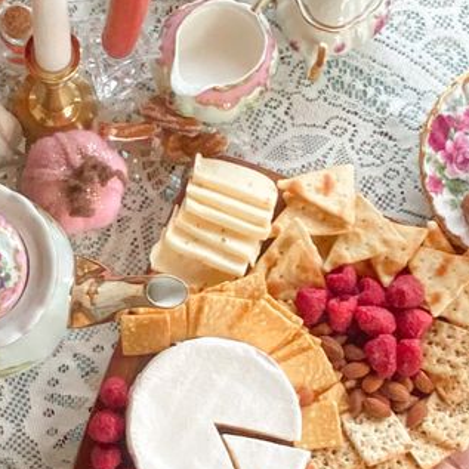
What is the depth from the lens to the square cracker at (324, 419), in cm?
106.6
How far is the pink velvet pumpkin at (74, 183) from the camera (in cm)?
104.8
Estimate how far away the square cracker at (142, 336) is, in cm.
108.3
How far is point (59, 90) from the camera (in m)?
1.050
